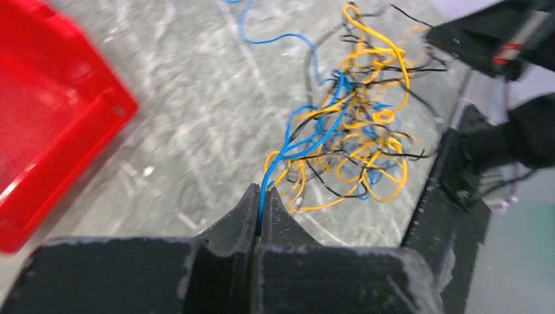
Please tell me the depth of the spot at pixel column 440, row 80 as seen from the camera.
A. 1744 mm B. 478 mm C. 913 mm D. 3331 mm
B
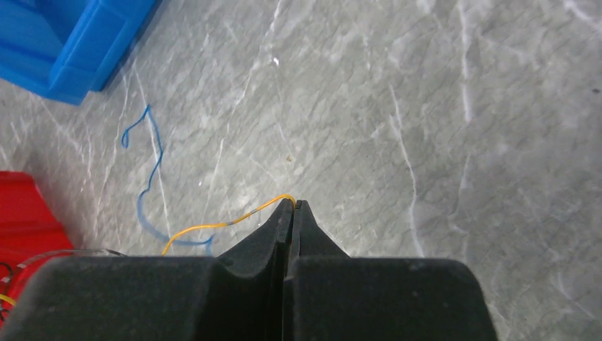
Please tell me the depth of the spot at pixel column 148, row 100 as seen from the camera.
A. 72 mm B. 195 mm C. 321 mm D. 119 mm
C
